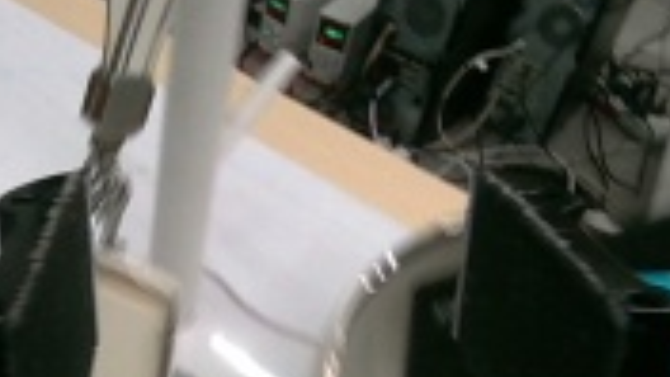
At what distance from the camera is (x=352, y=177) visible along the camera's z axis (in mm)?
433

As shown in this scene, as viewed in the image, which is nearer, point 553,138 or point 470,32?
point 470,32

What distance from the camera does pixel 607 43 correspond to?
1.784 m

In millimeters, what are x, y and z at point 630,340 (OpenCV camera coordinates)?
(27, 14, 81)

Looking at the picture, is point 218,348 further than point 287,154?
No

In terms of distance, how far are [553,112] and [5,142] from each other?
146.0 centimetres

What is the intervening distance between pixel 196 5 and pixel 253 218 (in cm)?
16.3

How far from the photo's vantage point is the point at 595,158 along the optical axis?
1.776m

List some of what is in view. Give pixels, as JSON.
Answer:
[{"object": "little cream tag", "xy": [123, 375]}]

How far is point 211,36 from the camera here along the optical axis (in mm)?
244

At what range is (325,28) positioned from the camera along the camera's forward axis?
5.666ft

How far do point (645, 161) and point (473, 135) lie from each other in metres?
0.361

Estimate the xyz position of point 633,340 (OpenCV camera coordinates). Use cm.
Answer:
(2.8, 1.4, 8.1)

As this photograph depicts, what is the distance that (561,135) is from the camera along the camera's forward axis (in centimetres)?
182.5

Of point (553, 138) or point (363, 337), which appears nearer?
point (363, 337)

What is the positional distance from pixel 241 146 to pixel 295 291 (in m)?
0.108

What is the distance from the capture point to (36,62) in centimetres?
45.9

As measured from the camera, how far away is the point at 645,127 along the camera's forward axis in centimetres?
185.5
